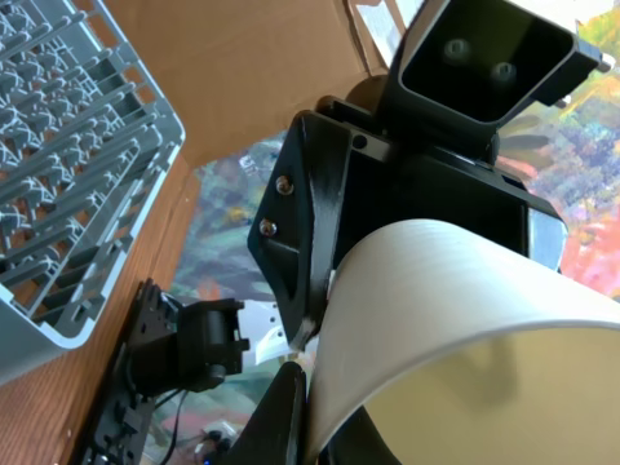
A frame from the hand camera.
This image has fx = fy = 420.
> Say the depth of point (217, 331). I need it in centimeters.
That's 43.5 centimeters.
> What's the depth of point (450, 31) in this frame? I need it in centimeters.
Its depth is about 13.3 centimeters.
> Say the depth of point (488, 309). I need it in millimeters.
About 64 millimeters from the camera.
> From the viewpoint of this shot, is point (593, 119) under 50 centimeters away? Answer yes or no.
No
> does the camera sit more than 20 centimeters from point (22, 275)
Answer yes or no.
Yes
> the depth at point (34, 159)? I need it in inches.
Point (34, 159) sits about 18.2 inches away.
